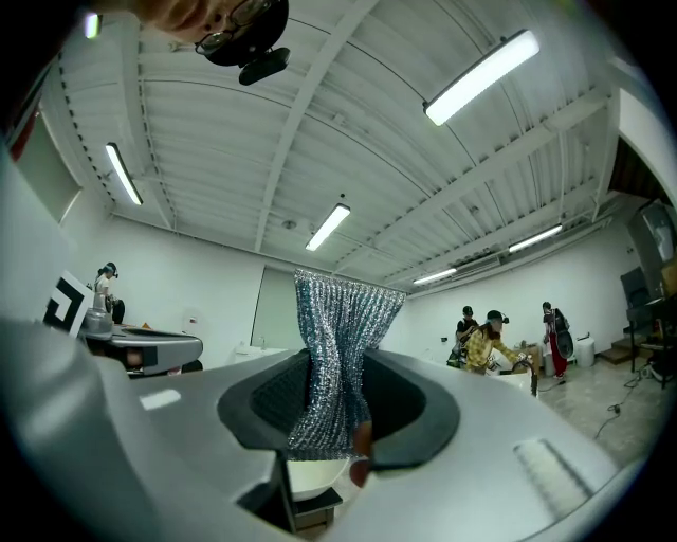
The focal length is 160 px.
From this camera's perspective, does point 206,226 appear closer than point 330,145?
No

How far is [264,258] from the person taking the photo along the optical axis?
130.56 inches

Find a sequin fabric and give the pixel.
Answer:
(335, 348)

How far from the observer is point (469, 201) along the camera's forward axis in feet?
5.932

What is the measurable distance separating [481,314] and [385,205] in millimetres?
3664

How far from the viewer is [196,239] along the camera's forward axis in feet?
8.426

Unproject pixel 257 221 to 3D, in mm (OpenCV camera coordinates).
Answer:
(-1376, -847, 2475)

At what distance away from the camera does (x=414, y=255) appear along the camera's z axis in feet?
10.927

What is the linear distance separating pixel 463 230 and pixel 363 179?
80.69 inches

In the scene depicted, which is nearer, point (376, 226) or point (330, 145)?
point (330, 145)

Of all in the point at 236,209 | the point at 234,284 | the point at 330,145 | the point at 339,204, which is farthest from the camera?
the point at 234,284

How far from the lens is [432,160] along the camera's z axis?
4.540 ft

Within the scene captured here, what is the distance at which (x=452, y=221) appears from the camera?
223.6 centimetres

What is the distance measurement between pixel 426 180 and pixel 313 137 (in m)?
1.372

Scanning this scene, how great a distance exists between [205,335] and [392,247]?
3891 mm

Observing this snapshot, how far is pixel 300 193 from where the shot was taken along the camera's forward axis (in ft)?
6.380

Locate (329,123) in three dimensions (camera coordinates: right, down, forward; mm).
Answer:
(-84, -1341, 1136)

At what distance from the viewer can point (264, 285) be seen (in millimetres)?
3206
